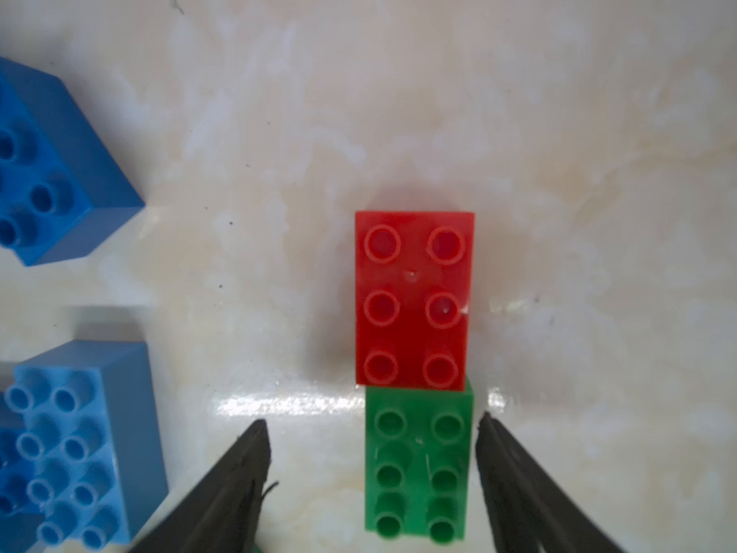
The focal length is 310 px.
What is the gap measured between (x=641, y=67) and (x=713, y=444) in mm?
116

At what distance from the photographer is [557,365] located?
0.103 meters

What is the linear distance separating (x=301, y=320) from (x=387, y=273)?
4.2 cm

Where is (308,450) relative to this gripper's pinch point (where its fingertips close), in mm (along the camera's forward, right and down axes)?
(23, -25, 14)

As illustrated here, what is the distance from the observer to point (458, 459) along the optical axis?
89mm

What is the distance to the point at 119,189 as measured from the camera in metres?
0.102

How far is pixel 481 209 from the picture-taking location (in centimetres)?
9.6

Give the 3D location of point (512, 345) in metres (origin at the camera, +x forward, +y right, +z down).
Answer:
(0.103, 0.049, 0.021)

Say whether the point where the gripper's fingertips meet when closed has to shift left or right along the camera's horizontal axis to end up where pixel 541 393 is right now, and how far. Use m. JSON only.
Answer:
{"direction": "right", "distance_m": 0.057}

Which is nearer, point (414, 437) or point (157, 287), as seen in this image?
point (414, 437)

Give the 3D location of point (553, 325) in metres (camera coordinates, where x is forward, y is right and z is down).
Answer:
(0.101, 0.061, 0.015)

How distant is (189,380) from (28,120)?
88 millimetres

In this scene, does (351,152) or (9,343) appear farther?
(9,343)

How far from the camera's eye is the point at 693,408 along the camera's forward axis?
10.1cm

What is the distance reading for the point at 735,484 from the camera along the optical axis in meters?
0.105

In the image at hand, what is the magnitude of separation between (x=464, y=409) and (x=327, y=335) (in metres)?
0.050

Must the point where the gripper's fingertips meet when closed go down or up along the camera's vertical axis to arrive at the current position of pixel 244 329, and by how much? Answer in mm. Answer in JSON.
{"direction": "up", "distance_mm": 30}

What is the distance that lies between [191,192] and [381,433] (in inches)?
3.71

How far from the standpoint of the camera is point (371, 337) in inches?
3.37

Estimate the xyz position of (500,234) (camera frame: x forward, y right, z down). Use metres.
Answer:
(0.097, 0.042, -0.013)

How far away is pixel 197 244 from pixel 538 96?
0.118 m

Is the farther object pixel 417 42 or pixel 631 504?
pixel 631 504

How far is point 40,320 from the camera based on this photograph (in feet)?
0.398

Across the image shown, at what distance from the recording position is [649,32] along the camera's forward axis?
3.25 inches

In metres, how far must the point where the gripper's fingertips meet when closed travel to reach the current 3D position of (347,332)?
0.034
